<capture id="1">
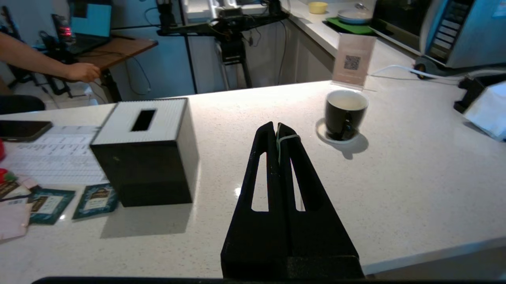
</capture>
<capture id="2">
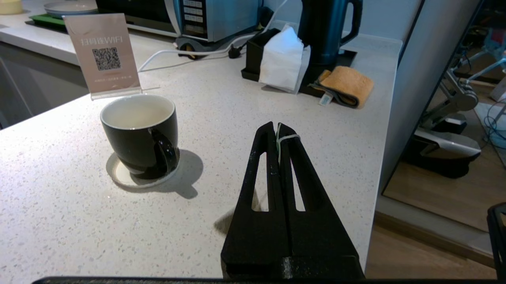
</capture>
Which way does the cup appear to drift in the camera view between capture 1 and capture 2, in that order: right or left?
left
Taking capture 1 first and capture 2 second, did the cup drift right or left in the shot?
left
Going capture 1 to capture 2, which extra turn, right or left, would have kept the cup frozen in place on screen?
left
